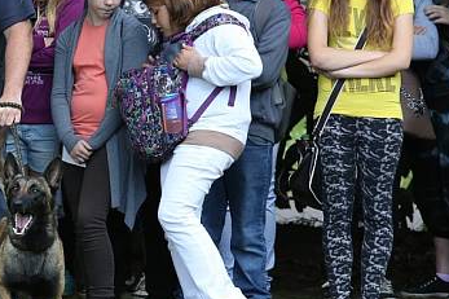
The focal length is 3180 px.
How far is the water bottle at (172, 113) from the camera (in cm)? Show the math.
Edge pixels: (170, 93), (175, 134)
Real size: about 21.0 cm
Size in pixels = sqrt((175 - 170)^2 + (134 - 93)^2) = 41 px
Distance = focal length * real size / size in pixels = 3180 * 21.0 / 41 = 1628.8 cm
